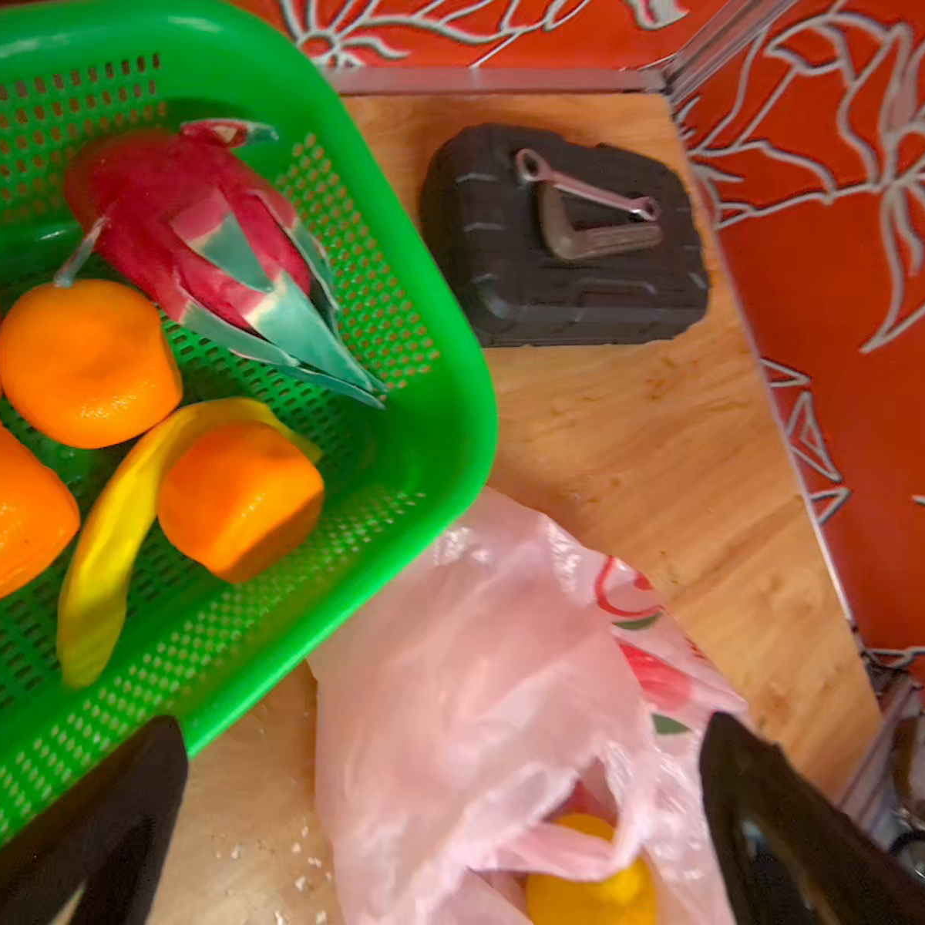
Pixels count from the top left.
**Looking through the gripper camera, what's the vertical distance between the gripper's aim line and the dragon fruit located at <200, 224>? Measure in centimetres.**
up 6.6

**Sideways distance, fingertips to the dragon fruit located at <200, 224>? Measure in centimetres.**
left 10.4

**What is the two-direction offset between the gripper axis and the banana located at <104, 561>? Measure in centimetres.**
left 15.3; down 6.5

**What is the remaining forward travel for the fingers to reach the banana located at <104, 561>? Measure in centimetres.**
13.3

